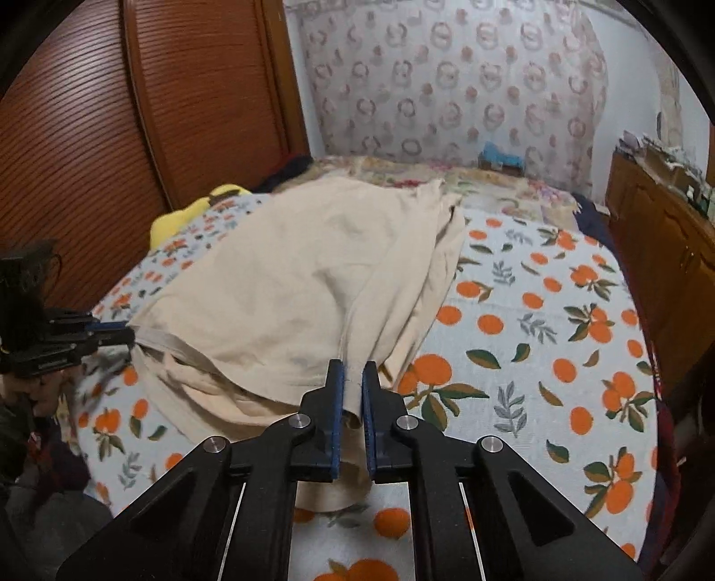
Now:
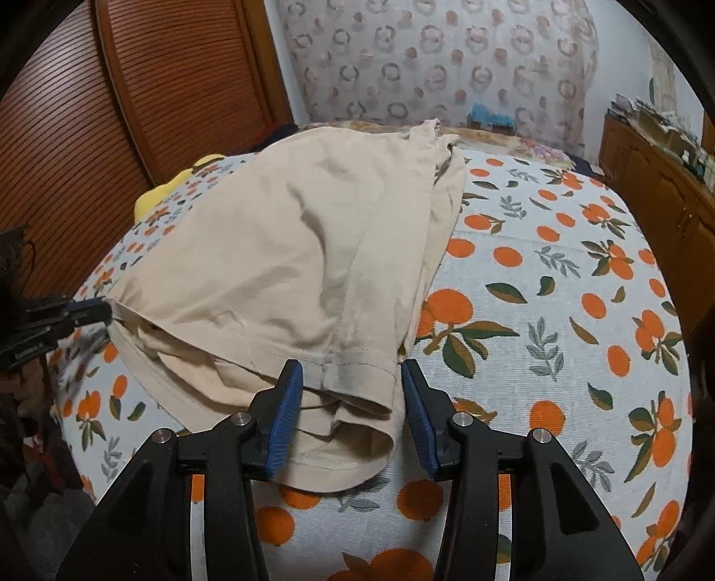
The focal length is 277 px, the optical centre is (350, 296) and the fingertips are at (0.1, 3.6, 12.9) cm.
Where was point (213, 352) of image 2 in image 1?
[235, 382]
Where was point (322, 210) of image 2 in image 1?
[332, 263]
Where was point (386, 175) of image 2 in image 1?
[392, 233]
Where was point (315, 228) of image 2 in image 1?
[324, 279]
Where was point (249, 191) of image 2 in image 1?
[265, 236]
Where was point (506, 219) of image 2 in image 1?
[495, 286]
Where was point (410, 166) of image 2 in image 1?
[415, 226]
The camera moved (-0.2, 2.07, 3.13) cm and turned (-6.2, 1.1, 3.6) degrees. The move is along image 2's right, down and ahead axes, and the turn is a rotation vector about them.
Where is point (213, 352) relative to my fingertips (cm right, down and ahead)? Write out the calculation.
Same point in image 1: (235, 382)
Lens distortion: large, but it has little effect on this depth
With the camera's turn undone = (235, 382) rotated by (6.2, -1.1, -3.6) degrees = (237, 358)
Disparity in x = 237 - 213 = 24 px
Pixels from centre = 237 - 350 = -113 px
Depth = (focal length · move right - pixels from centre · move ahead) / disparity = (277 · (-0.2) - (-113) · 3.13) / 24 = (-55.4 - (-353.69)) / 24 = 298.29 / 24 = 12.4 cm
Right of the camera ≈ -6.8 cm
Down from the camera ≈ 2.8 cm
Offset = (right, down, depth) - fingertips = (-6.8, 2.8, 12.4) - (0.1, 3.6, 12.9) = (-6.9, -0.8, -0.5) cm
If I closed now, would that point be between the fingertips? no
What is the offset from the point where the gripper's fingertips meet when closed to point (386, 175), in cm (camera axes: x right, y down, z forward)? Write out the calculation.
Same point in image 1: (392, 233)
Lens distortion: too large to triangulate
Depth ≈ 21.5 cm
Right of the camera ≈ 3.0 cm
Down from the camera ≈ -10.1 cm
Offset = (right, down, depth) - fingertips = (3.0, -10.1, 21.5) - (0.1, 3.6, 12.9) = (2.9, -13.7, 8.6) cm
If I closed now, would that point be between the fingertips? no
